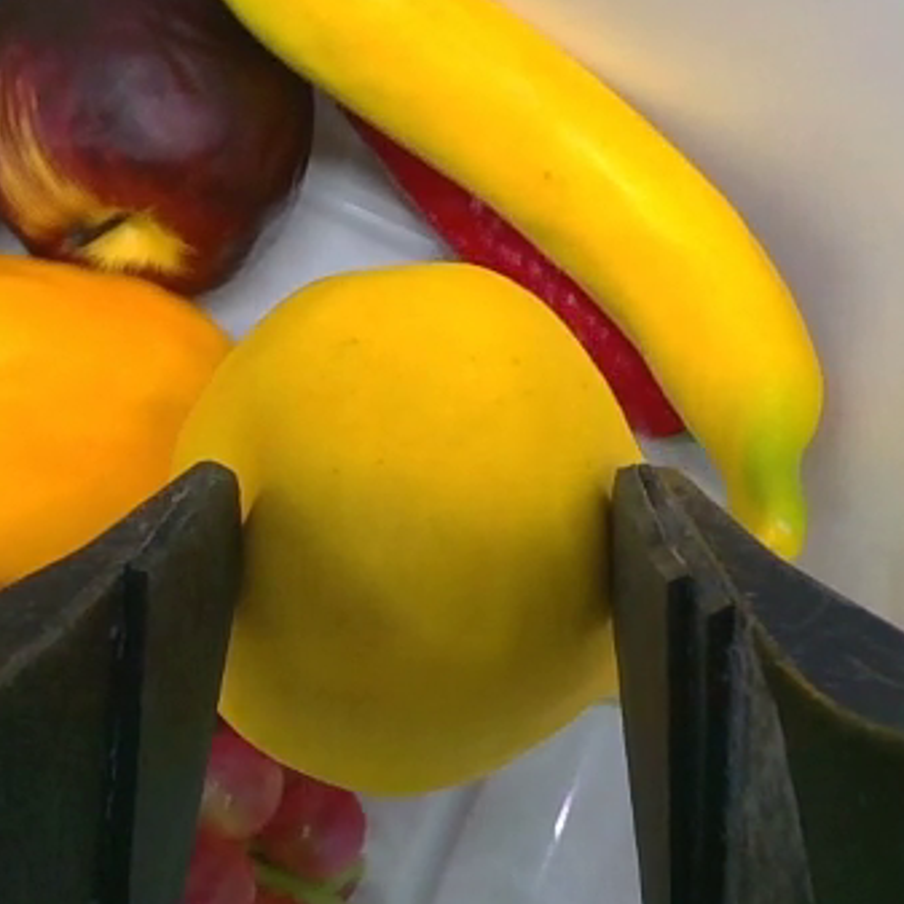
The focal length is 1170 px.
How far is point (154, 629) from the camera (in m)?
0.097
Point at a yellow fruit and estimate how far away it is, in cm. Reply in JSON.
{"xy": [409, 414], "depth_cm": 14.1}
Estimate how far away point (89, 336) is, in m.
0.225
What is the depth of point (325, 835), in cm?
22.0
